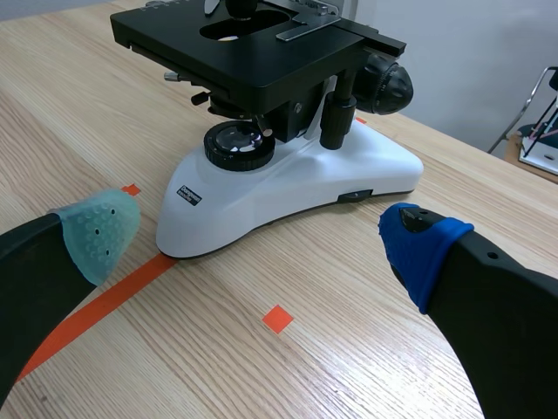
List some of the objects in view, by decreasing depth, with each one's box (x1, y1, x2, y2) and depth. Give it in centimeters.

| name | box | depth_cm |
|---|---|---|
| orange tape square | [121, 183, 140, 196] | 37.3 |
| orange tape square | [262, 305, 294, 333] | 28.7 |
| orange tape strip | [17, 254, 177, 381] | 27.6 |
| white and black microscope | [111, 0, 423, 258] | 19.5 |

